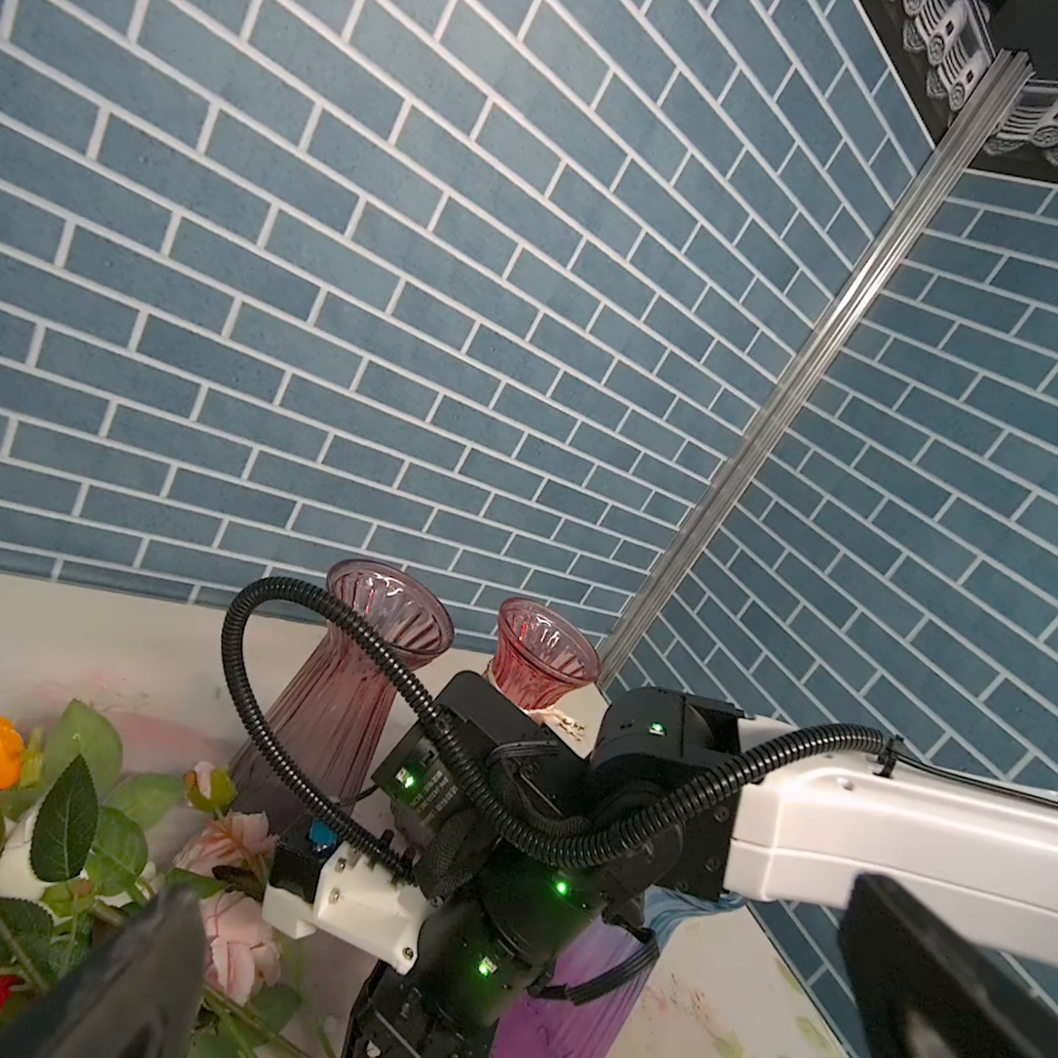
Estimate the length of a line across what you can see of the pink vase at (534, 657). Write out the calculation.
Physical span ≈ 7.5 cm
Opposite edges: (497, 626), (572, 688)
Span in pixels = √((572 − 497)² + (688 − 626)²) = 97 px
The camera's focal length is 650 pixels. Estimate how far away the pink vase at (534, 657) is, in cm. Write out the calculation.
Distance from the camera = focal length × physical span / span in pixels = 650 × 7.5 / 97 = 50.3 cm
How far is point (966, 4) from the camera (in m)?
0.754
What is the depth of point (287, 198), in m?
0.552
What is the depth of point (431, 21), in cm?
53.2
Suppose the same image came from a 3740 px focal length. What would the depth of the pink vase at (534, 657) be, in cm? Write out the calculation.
Distance from the camera = focal length × physical span / span in pixels = 3740 × 7.5 / 97 = 289.2 cm
